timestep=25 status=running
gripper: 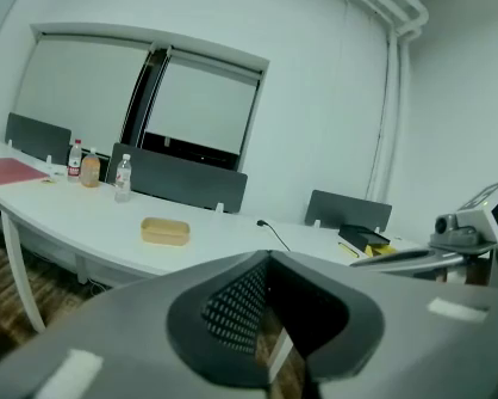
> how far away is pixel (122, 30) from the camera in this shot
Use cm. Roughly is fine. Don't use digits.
Seventy-eight centimetres.
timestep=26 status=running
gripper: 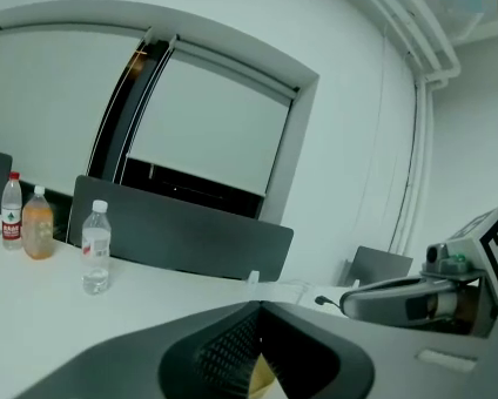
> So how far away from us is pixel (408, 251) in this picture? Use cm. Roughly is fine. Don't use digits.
One hundred eight centimetres.
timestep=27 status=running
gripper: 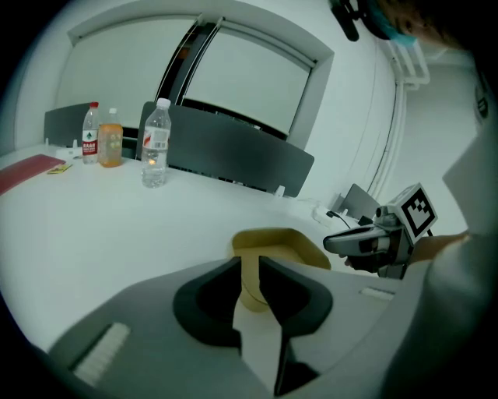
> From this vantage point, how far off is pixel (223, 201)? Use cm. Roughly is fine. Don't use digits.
Thirty-four centimetres.
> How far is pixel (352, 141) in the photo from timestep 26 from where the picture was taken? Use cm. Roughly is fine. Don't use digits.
Eighty-eight centimetres.
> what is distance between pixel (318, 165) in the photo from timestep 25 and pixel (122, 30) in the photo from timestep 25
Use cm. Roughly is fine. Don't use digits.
One hundred seventy-four centimetres.
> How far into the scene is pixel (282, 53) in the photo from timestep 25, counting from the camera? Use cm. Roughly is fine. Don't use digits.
Ninety-six centimetres.
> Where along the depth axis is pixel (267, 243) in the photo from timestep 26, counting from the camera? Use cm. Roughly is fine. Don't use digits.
Sixty-five centimetres.
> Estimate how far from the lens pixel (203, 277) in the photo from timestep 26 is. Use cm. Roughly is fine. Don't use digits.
Sixty centimetres.
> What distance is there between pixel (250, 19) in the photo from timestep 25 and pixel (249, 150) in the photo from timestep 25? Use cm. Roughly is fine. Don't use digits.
Ninety-four centimetres.
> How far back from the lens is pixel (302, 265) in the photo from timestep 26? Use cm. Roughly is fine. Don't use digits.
Eighty-two centimetres.
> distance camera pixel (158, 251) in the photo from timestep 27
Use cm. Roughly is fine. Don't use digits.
Fourteen centimetres.
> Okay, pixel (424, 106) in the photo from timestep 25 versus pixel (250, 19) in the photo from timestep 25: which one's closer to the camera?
Pixel (250, 19) in the photo from timestep 25.
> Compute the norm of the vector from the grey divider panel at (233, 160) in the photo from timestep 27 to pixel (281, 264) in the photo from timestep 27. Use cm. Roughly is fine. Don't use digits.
Forty-five centimetres.
